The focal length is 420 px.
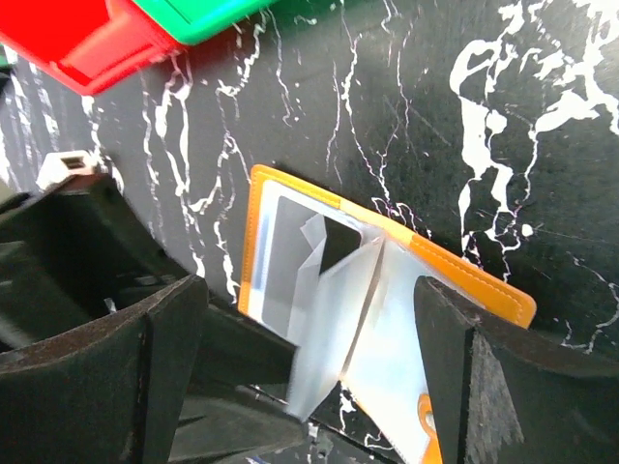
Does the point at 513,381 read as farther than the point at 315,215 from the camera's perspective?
No

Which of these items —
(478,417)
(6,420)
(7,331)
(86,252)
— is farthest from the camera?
(86,252)

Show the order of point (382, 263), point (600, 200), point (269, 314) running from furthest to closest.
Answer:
1. point (269, 314)
2. point (382, 263)
3. point (600, 200)

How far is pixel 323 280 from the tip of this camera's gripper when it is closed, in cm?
6.5

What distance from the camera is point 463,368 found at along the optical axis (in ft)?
0.309

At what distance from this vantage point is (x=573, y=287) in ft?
0.499

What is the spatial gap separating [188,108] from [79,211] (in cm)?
13.6

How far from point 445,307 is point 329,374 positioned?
12.0 cm

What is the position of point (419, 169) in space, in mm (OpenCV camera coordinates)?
(48, -27, 181)

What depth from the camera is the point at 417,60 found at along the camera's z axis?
171 mm

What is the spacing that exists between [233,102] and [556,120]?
0.170m

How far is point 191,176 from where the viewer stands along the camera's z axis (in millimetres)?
289

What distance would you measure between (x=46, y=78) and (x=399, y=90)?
36.5cm

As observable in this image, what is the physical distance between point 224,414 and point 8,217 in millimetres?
96

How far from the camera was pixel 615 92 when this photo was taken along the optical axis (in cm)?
13.1

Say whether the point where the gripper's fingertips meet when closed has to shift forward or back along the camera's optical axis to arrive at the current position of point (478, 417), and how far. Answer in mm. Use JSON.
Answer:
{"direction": "back", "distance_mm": 64}

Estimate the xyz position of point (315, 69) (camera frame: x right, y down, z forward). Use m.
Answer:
(0.003, -0.079, 0.204)

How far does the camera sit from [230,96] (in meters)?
0.246

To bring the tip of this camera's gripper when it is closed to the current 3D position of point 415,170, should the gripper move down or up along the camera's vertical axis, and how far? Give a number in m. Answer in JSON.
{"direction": "up", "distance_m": 0.046}

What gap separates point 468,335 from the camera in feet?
0.296

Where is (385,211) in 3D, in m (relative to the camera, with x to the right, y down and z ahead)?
(0.036, -0.010, 0.197)

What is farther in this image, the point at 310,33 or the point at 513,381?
the point at 310,33

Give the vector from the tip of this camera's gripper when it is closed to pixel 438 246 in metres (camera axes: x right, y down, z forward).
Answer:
(0.057, -0.013, 0.032)

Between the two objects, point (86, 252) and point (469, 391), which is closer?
point (469, 391)

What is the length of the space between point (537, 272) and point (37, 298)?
6.75 inches

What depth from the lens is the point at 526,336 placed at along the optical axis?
8.6cm

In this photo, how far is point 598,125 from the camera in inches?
5.35
